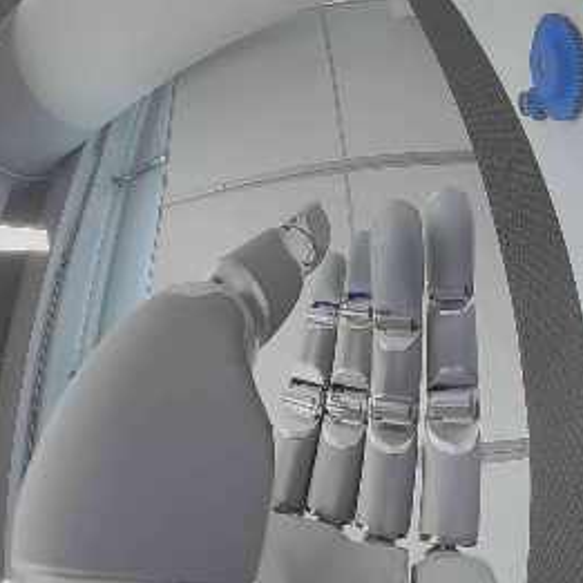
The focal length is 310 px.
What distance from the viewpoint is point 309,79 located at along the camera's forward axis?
1.385m

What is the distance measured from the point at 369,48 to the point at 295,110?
47.5 cm

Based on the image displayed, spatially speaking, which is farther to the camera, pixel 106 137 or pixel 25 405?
pixel 106 137

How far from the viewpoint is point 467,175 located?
108.6cm

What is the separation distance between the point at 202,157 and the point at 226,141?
13.6cm

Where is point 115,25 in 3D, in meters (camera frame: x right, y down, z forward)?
(-0.770, -1.031, 1.088)

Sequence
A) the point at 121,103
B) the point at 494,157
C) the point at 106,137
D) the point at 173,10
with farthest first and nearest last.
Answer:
the point at 106,137 → the point at 121,103 → the point at 173,10 → the point at 494,157

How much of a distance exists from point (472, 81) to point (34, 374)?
1963 mm

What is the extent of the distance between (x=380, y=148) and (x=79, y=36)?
4.719ft

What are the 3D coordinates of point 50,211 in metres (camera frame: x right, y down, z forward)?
(-1.582, -0.486, 1.610)

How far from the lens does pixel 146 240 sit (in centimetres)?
179.3

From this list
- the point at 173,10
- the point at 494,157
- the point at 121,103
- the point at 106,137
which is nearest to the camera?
the point at 494,157

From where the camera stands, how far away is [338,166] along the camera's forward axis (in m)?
1.206

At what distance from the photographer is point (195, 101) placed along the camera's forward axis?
157.1 centimetres

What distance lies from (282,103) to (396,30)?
2.236 ft

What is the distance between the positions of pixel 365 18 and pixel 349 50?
23.3 centimetres

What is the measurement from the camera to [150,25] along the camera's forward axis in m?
1.158

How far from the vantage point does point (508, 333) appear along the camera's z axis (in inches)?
34.70

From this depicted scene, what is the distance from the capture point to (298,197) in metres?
1.206

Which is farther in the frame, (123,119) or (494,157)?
(123,119)

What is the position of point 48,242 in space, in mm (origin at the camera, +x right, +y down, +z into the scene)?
(-1190, -234, 1198)

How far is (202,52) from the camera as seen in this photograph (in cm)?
137.0

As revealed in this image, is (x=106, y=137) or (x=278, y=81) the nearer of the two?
(x=278, y=81)
